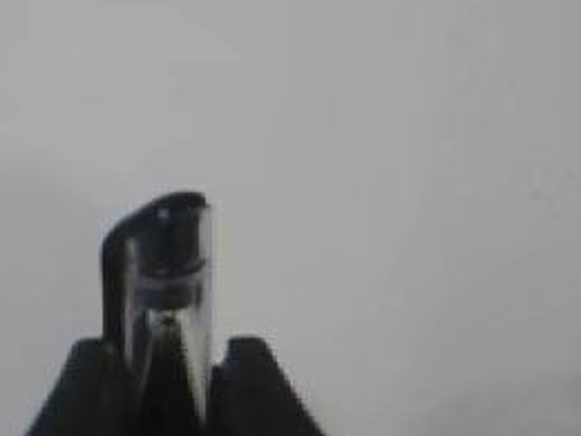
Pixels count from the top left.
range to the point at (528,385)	308 millimetres
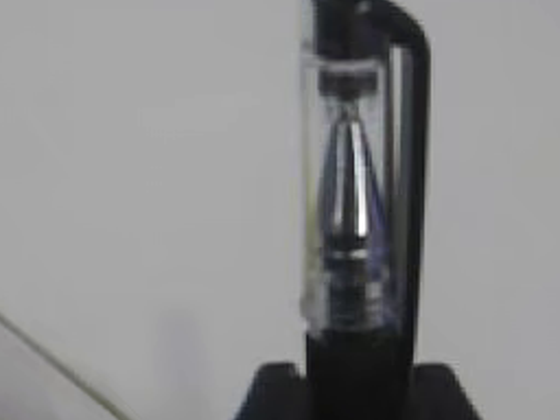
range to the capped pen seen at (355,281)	112 millimetres
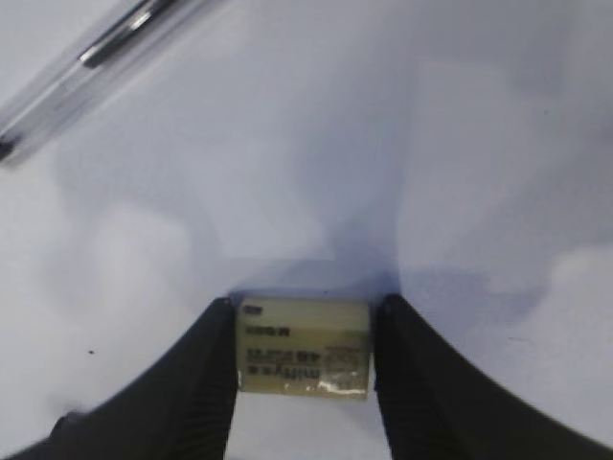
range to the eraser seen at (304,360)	110 millimetres
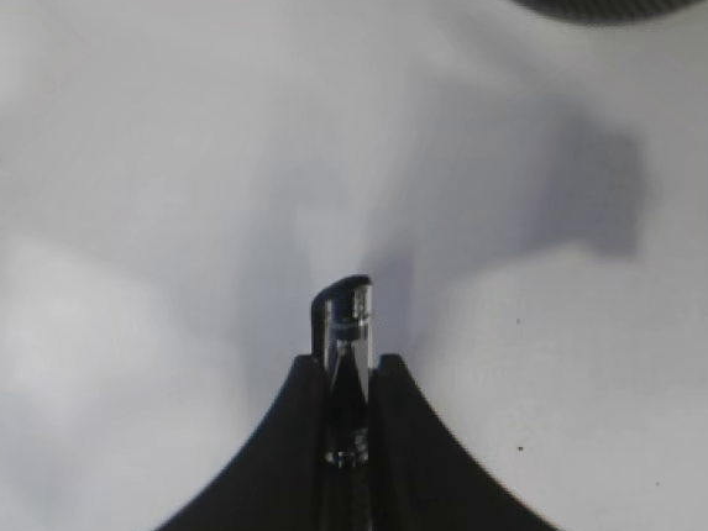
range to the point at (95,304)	141 millimetres
